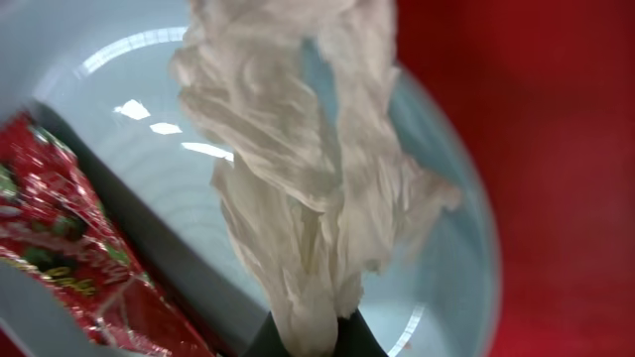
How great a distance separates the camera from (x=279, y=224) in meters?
0.097

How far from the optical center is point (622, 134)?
0.282 feet

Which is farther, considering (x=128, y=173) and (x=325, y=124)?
(x=128, y=173)

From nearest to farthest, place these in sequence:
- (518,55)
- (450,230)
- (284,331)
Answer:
(284,331)
(518,55)
(450,230)

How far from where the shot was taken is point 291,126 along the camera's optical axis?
0.309ft

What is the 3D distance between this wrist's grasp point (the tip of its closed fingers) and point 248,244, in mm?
26

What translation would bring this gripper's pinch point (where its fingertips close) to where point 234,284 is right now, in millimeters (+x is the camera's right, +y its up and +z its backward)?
(-31, -7, -31)

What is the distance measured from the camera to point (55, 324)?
138 millimetres

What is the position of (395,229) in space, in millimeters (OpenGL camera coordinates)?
(24, -15, -96)

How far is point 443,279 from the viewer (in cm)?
11.2

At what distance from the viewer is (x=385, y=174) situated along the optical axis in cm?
9.3

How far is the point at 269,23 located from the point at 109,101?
0.067 m

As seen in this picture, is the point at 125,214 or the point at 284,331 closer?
the point at 284,331

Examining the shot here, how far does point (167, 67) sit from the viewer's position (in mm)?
105

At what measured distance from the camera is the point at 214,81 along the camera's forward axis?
96 millimetres

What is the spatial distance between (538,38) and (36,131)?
16.3 centimetres

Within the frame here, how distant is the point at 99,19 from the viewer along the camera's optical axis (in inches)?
3.93

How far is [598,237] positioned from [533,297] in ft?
0.092

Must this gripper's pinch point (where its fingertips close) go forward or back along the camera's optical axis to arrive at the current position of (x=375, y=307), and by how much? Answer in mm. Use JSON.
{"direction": "forward", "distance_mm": 24}

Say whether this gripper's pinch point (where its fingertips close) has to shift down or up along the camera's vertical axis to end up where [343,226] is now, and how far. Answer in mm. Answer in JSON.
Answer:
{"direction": "up", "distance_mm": 21}

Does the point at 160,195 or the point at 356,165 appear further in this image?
the point at 160,195

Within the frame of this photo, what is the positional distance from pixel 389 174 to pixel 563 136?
4.9 cm

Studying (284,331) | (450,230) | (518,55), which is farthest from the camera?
(450,230)

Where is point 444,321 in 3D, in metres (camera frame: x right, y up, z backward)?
(0.048, -0.053, -0.117)

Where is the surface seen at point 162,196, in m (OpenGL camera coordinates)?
(-0.057, -0.007, -0.120)

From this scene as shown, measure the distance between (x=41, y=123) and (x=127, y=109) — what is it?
34mm

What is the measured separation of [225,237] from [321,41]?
7.7 cm
